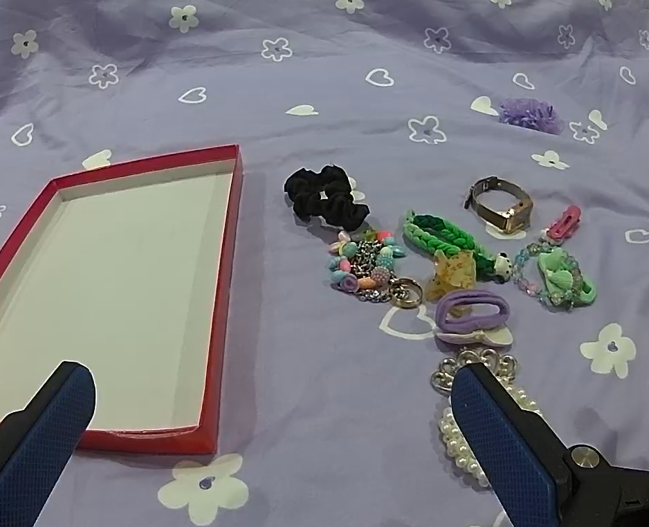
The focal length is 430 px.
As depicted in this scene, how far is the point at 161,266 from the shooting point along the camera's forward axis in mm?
308

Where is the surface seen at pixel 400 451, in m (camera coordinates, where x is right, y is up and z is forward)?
(0.039, -0.090, 0.191)

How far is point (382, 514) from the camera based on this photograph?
16.5 cm

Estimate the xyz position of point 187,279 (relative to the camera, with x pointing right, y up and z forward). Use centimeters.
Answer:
(-9.8, -1.2, 29.6)

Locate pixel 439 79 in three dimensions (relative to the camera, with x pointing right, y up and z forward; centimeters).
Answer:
(16.5, 25.0, 53.7)

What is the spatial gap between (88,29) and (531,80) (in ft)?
2.185

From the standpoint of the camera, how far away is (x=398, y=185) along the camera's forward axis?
0.378m

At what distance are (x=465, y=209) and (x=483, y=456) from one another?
0.951ft

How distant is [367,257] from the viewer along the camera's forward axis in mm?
304

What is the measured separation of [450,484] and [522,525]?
11.6 centimetres

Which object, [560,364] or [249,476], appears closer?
[249,476]

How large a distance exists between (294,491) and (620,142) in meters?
0.672

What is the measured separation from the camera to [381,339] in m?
0.254

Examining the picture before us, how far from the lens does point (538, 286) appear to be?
28.3 centimetres

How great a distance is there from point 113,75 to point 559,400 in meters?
0.607

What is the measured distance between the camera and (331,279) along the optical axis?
29.6 cm

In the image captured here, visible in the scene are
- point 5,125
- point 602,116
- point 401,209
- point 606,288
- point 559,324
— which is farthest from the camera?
point 602,116

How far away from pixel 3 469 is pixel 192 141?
0.428 metres

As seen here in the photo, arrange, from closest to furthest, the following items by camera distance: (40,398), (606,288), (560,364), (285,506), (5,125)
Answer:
1. (40,398)
2. (285,506)
3. (560,364)
4. (606,288)
5. (5,125)

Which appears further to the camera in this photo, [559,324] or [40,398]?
[559,324]

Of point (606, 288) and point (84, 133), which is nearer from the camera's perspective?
point (606, 288)

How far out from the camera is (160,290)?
28.9 cm

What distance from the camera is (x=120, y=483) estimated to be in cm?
17.0
